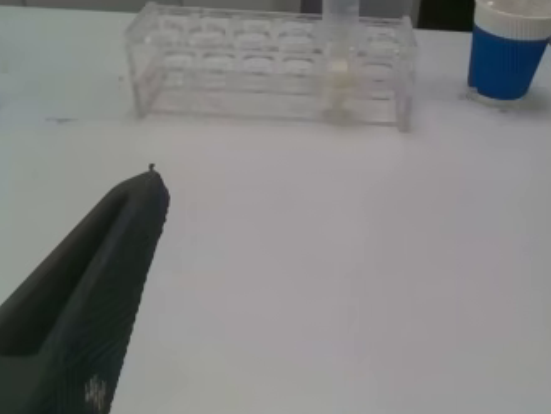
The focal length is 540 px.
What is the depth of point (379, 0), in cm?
121.7
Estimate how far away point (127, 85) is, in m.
0.516
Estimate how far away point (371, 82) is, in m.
0.469
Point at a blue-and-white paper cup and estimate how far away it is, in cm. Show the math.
Pixel: (516, 14)
Edges: (473, 42), (544, 48)
Span in the image = √((544 − 473)² + (48 − 42)²) = 71 px
Actual span ≈ 6.3 cm
Depth = focal length × actual span / span in the image = 540 × 6.3 / 71 = 47.9 cm
